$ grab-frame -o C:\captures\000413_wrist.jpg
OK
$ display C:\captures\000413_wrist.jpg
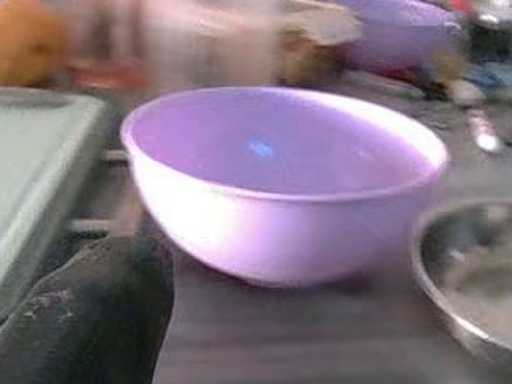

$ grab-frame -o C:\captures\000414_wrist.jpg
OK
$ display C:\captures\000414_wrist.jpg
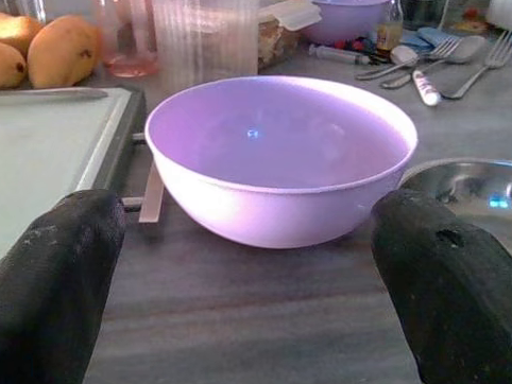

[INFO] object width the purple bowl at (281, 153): 11 cm
